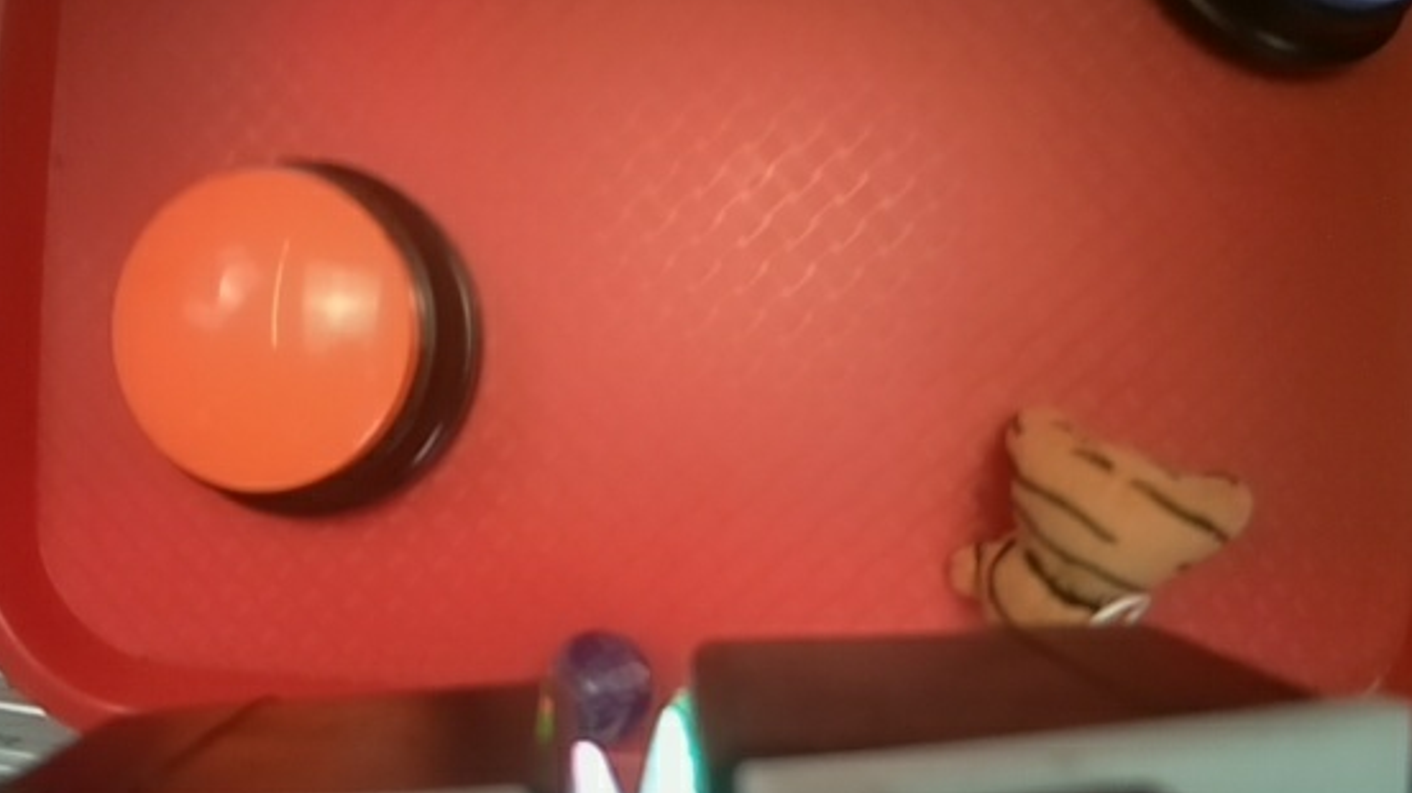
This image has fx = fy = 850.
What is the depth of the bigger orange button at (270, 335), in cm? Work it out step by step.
Physical span ≈ 6.7 cm
Opposite edges: (179, 195), (355, 465)
Span in the image = sqrt((355 - 179)^2 + (465 - 195)^2) = 322 px
Depth = focal length * physical span / span in the image = 850 * 6.7 / 322 = 17.7 cm
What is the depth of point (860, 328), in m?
0.20
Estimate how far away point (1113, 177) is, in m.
0.20
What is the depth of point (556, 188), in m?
0.20
